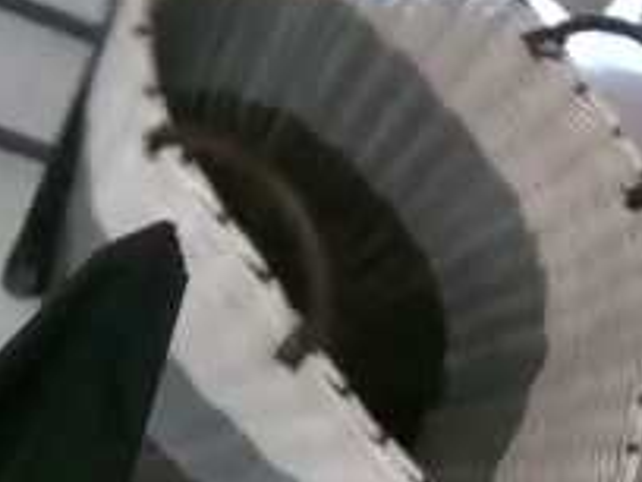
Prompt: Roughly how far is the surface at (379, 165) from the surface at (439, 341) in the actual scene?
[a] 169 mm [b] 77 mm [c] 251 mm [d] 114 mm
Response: [a] 169 mm

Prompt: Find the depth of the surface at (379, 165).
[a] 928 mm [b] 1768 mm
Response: [a] 928 mm

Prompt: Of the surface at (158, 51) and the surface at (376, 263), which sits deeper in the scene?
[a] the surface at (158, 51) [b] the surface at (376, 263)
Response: [b] the surface at (376, 263)

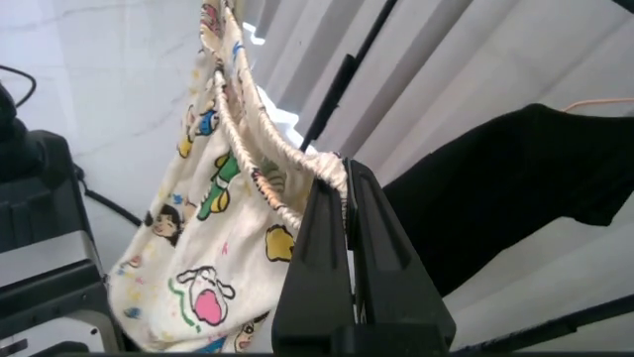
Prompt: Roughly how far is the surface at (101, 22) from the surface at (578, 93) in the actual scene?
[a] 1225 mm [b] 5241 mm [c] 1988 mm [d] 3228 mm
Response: [c] 1988 mm

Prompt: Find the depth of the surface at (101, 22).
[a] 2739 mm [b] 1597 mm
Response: [b] 1597 mm

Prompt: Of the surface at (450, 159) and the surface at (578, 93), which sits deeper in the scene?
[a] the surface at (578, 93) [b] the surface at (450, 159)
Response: [a] the surface at (578, 93)

